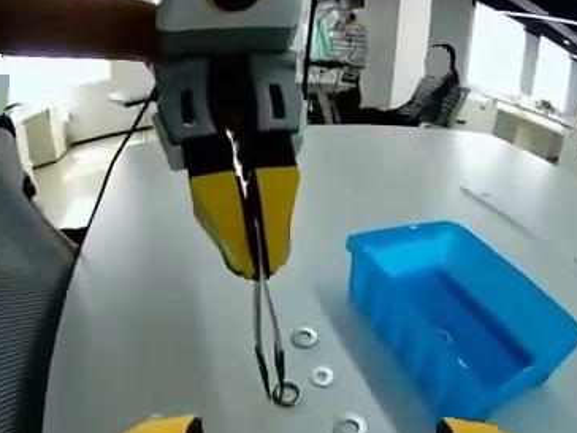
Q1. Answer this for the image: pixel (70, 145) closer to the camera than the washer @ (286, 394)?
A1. Nope.

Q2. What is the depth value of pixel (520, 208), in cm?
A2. Somewhere near 46.3 centimetres.

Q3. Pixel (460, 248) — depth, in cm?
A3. About 28.1 centimetres.

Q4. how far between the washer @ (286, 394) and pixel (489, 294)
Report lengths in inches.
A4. Just about 7.5 inches.

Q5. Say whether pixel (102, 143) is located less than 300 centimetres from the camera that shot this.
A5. Nope.

